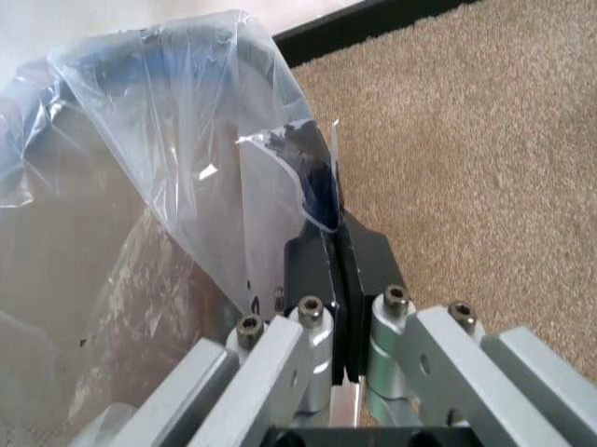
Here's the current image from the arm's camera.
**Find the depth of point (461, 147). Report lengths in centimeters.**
37.5cm

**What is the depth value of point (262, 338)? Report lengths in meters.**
0.076m

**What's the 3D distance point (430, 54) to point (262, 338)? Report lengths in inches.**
17.8in

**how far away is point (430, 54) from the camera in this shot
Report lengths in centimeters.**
42.6cm

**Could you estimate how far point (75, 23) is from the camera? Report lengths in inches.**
17.6in

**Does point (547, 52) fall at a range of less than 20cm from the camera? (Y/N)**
N

